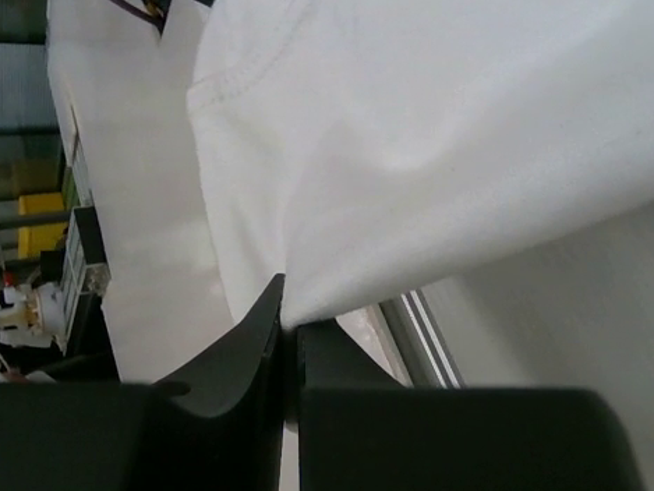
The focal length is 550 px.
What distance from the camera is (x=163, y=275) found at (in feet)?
1.775

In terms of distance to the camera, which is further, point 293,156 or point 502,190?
point 293,156

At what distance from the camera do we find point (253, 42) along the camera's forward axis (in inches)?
7.10

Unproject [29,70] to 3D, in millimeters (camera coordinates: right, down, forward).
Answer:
(-2242, -1321, 4015)

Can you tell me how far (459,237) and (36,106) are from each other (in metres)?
4.731

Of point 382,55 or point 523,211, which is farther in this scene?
point 382,55

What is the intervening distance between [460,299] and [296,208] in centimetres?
9.6

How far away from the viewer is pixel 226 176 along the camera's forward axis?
0.634ft

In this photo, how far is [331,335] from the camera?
3.99 inches

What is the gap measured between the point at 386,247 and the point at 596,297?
9.8 centimetres

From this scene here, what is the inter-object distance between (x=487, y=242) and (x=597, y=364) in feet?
0.319

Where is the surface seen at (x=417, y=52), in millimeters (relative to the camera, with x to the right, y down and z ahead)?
(24, -52, 144)

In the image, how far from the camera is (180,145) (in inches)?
17.86

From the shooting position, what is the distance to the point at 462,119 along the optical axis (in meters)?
0.132

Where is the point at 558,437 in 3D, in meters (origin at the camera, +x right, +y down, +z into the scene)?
(0.013, 0.011, 0.032)

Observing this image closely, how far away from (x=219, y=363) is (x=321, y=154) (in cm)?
8.7

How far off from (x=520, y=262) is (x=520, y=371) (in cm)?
4.1

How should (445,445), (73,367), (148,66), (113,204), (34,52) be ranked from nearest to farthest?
(445,445), (148,66), (113,204), (73,367), (34,52)

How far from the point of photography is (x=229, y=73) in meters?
0.189

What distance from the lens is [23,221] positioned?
9.359ft

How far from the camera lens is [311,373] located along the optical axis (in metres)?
0.083

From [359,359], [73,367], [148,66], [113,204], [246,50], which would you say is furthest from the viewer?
[73,367]

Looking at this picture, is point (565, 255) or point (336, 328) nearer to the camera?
point (336, 328)
